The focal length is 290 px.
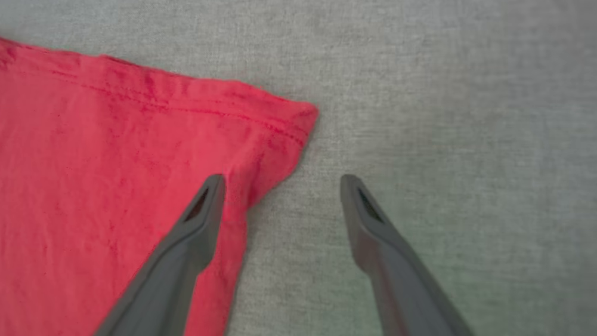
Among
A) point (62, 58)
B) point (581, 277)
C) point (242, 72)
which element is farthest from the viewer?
point (62, 58)

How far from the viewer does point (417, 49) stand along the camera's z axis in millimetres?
133

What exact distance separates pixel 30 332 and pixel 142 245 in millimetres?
82

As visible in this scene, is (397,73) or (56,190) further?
(56,190)

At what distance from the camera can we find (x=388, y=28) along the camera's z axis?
13.7cm

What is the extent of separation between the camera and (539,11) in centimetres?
12.7

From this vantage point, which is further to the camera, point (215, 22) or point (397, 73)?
point (215, 22)

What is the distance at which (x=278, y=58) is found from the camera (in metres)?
0.144

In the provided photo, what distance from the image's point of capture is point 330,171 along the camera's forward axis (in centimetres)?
12.8

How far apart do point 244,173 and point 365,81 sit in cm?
6.8

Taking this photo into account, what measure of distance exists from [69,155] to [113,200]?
0.043m

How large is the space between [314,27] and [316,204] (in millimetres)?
87

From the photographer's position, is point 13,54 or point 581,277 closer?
point 581,277

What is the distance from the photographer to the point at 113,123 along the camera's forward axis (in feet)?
0.499

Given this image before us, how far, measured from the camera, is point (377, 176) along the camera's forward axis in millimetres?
124

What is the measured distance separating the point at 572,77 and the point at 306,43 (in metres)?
0.111

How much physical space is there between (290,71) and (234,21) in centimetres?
4.6

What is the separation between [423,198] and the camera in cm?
12.0

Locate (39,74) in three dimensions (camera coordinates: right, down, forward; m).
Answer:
(-0.170, -0.061, 0.175)

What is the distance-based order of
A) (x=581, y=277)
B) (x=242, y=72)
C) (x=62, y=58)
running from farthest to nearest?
(x=62, y=58) > (x=242, y=72) > (x=581, y=277)

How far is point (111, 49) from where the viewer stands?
16.7 cm

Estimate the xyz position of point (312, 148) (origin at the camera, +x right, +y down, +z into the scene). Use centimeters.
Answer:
(0.6, -0.9, 13.1)

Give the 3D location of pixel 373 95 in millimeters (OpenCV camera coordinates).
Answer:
(33, -32, 132)
